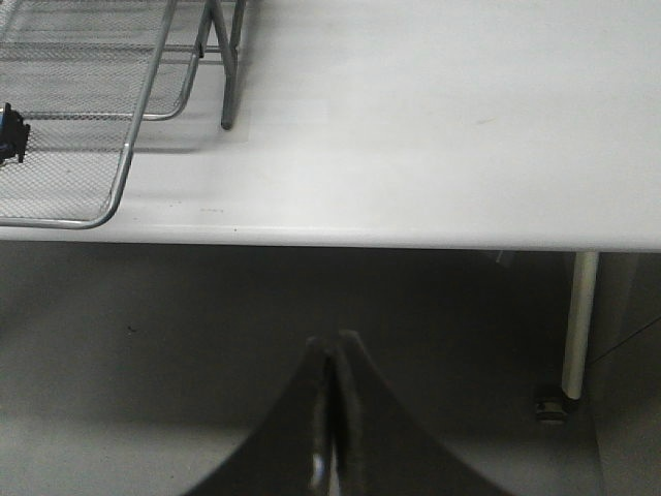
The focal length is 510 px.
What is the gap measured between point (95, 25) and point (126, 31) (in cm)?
3.8

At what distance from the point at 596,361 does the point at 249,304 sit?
2.356 ft

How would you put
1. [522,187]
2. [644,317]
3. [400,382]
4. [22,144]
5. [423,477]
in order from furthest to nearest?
[400,382]
[644,317]
[522,187]
[22,144]
[423,477]

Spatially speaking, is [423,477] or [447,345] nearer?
[423,477]

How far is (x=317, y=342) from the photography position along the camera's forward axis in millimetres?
107

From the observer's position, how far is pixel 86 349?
3.846 feet

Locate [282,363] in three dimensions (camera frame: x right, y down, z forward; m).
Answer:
(-0.099, 0.281, 1.127)

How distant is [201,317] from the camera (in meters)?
1.184

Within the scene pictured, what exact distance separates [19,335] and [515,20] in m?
1.217

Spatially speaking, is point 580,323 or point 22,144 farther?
point 580,323

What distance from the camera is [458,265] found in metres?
1.191

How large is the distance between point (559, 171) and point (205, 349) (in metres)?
0.907

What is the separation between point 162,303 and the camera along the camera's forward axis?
1208mm

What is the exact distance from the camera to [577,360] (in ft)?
2.966

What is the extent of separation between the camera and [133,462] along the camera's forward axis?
1.056 meters

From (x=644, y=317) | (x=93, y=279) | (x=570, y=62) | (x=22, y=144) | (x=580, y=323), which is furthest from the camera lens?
(x=93, y=279)

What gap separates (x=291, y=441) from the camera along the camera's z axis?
7.2 cm

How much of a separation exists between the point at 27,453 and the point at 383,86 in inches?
42.40

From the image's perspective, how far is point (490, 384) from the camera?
1072 millimetres

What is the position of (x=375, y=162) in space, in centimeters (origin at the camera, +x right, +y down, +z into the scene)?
(4.4, -6.7, 46.4)

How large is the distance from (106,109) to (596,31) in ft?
1.643

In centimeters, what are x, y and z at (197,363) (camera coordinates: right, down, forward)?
(-28.9, 28.4, 114.0)

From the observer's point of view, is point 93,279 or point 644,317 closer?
point 644,317
